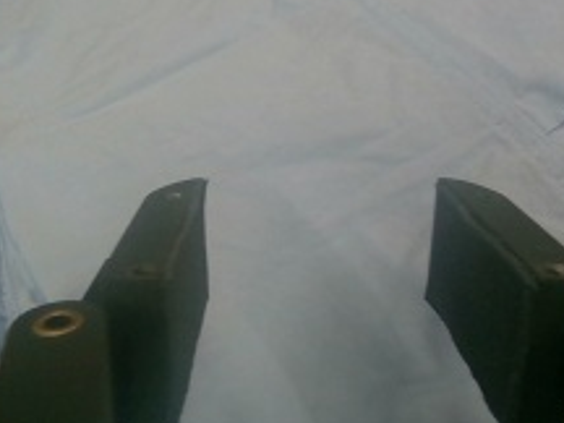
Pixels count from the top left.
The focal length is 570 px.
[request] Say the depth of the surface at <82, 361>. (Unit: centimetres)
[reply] Around 6.1 cm.
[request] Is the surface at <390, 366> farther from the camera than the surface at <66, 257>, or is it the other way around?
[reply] The surface at <66, 257>.
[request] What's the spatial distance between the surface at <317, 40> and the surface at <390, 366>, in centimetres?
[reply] Around 9.9 cm.
